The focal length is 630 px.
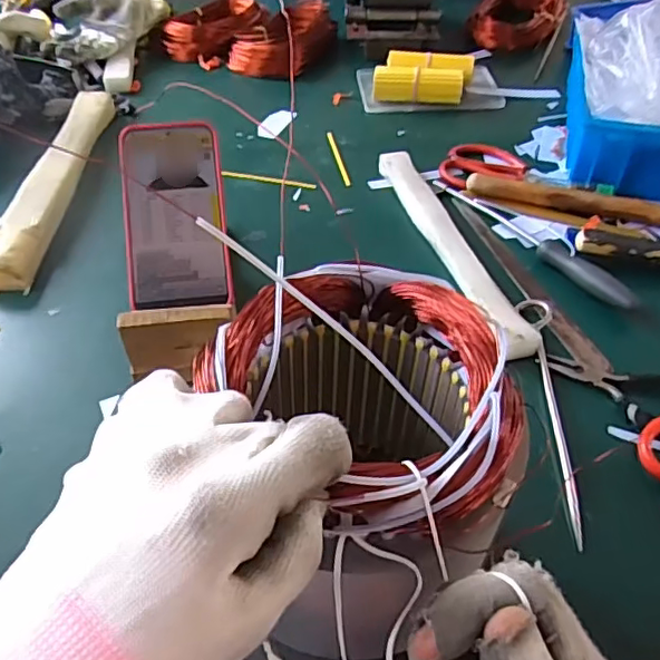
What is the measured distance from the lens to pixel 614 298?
0.528m

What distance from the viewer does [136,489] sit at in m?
0.183

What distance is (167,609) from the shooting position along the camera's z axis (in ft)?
0.564

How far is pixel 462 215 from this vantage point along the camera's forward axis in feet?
2.059

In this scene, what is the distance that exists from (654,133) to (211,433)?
55.8cm

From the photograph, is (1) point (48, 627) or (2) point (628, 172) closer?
(1) point (48, 627)

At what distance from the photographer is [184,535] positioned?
0.563ft

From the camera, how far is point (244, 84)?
34.15 inches

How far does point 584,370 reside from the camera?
0.488 m

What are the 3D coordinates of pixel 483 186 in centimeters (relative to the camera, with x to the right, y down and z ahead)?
(15.8, -14.7, 65.2)

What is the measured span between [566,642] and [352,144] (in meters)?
0.618

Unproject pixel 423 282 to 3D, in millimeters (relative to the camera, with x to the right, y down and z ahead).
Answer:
(46, -23, 312)

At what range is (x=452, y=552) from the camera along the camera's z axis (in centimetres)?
25.0

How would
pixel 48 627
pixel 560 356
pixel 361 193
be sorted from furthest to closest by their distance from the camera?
pixel 361 193
pixel 560 356
pixel 48 627

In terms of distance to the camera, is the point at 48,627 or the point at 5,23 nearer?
the point at 48,627

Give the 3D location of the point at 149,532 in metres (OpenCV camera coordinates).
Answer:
(-0.050, 0.056, 0.174)

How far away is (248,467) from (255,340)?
11.0cm

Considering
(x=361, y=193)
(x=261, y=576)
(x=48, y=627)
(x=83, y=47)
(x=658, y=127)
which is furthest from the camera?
(x=83, y=47)

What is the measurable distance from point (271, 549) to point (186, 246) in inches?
14.02

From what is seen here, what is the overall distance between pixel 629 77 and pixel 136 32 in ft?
2.100

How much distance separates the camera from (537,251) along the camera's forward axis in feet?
1.916

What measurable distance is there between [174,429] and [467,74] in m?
0.709

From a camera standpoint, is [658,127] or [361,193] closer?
[658,127]
